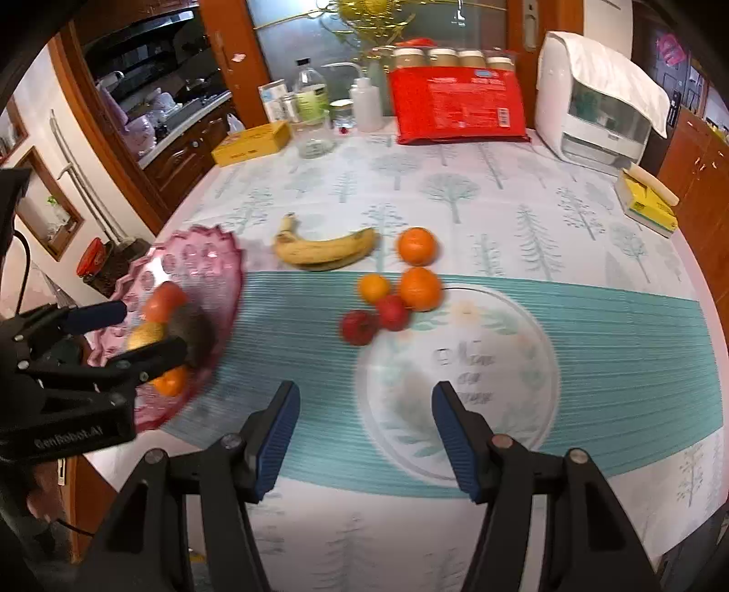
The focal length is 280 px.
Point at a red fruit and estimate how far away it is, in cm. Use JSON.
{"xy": [393, 313], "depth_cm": 25.6}
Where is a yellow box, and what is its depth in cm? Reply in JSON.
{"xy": [262, 140], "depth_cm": 50.9}
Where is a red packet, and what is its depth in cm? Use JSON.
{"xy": [438, 103], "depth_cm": 39.4}
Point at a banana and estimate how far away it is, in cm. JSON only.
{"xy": [315, 255], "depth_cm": 30.9}
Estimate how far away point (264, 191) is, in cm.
45.2
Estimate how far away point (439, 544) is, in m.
0.170
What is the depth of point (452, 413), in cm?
9.4
